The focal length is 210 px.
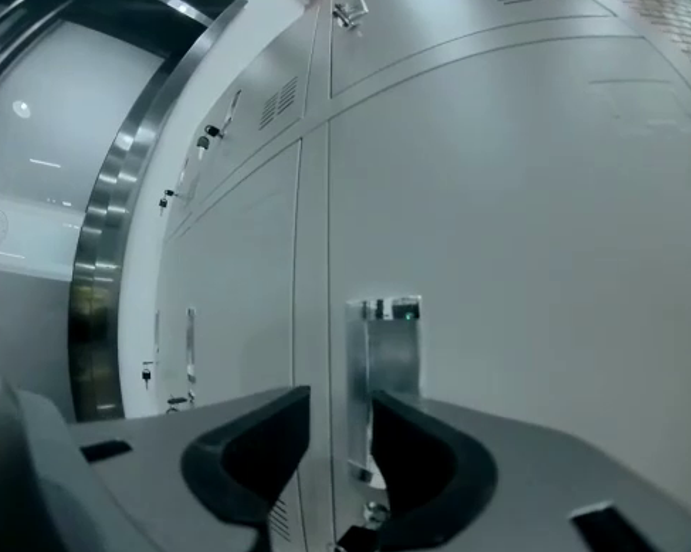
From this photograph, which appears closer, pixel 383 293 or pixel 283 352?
pixel 383 293

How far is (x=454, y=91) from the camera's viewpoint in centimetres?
9.7

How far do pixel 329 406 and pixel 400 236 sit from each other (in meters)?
0.10

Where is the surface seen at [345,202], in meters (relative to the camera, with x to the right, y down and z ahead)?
(0.000, -0.047, 0.132)

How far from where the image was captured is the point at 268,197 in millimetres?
184

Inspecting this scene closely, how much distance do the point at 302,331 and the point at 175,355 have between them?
0.33 meters

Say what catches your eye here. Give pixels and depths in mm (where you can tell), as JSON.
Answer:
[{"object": "upright metal handle", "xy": [389, 337], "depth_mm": 102}, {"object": "key", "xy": [348, 551]}]

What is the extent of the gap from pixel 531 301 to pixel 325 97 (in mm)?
220

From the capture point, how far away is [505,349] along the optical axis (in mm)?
73

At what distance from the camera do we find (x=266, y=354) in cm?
15.4

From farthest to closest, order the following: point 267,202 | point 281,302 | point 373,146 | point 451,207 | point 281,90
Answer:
point 281,90 → point 267,202 → point 281,302 → point 373,146 → point 451,207

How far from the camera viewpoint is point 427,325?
0.09 m

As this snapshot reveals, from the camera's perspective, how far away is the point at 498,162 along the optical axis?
0.08 m

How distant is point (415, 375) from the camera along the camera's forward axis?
92 mm

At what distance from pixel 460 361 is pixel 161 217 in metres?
0.76

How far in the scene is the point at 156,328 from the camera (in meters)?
0.42

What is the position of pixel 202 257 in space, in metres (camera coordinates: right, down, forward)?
(-0.199, -0.026, 0.266)

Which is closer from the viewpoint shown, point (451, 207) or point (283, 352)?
point (451, 207)
